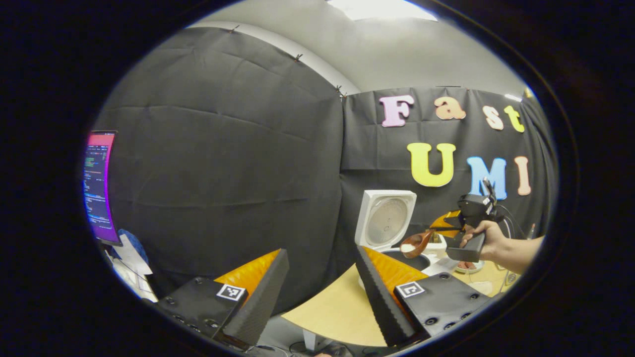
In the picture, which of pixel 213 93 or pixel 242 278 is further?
pixel 213 93

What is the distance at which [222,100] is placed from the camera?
1.677 feet

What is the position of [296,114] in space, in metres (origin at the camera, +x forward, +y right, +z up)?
(0.904, -0.127, 0.458)

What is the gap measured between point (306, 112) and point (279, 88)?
275 millimetres

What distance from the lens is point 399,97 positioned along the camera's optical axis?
104.6 centimetres

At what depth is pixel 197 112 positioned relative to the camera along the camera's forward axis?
1.399 feet

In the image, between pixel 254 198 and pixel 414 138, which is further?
pixel 414 138

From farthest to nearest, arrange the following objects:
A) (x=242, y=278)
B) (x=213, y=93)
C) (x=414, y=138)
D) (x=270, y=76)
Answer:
(x=414, y=138)
(x=270, y=76)
(x=213, y=93)
(x=242, y=278)

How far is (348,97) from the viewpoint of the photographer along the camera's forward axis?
139.1 centimetres

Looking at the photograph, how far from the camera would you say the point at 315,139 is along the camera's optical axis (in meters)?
1.051

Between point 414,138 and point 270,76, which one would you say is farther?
point 414,138

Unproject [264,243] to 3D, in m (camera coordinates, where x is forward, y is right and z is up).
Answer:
(0.712, -0.266, -0.364)

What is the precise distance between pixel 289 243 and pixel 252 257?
254 mm

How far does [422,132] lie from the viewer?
0.914 m

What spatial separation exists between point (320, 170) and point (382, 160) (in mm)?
468

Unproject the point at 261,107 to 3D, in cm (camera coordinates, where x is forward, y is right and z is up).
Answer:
(68.4, -28.1, 40.9)

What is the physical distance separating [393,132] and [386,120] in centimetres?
14.5

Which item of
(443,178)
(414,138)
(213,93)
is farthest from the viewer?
(414,138)

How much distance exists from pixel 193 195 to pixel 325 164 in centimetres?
87.8

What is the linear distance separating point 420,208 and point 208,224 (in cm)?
116.4

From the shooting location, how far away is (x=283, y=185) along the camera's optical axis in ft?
2.724

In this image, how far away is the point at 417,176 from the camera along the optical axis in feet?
2.978

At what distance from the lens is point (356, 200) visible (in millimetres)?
1158
